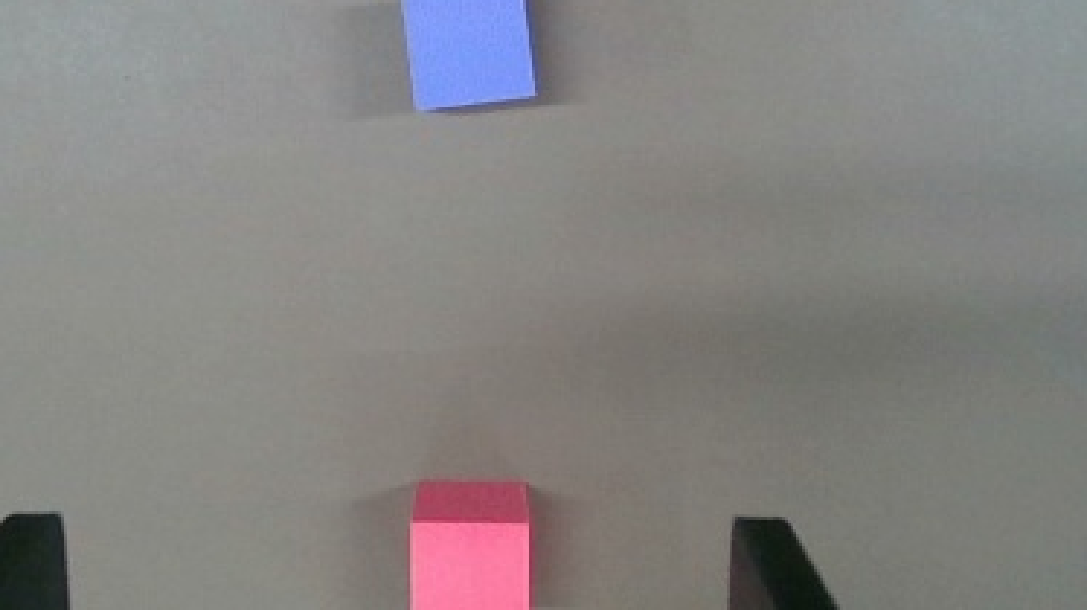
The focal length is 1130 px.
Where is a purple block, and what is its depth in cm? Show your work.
Pixel: (469, 27)
Endpoints: (407, 50), (528, 36)
Apparent size = sqrt((528 - 407)**2 + (50 - 36)**2) = 122 px
Actual size ~ 6.0 cm
Depth = focal length * actual size / apparent size = 1130 * 6.0 / 122 = 55.6 cm
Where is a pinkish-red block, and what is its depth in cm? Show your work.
Pixel: (469, 538)
Endpoints: (411, 560), (527, 560)
Apparent size = 527 - 411 = 116 px
Actual size ~ 6.0 cm
Depth = focal length * actual size / apparent size = 1130 * 6.0 / 116 = 58.4 cm
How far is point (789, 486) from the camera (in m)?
0.63
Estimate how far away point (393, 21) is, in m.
0.61
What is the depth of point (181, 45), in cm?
61.5
